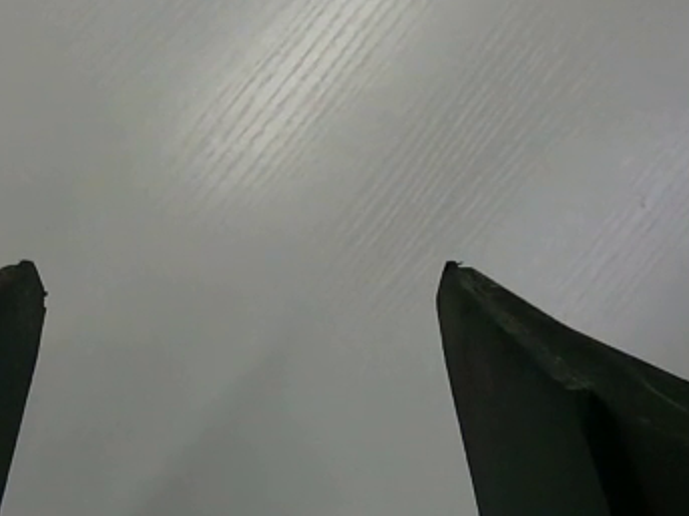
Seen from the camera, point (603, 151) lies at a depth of 0.36 m.
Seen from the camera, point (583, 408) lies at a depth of 0.09 m.
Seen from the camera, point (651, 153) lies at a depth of 0.37 m.
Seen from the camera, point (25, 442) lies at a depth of 0.32 m.
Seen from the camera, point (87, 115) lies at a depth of 0.32 m.
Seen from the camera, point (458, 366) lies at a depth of 0.14 m.
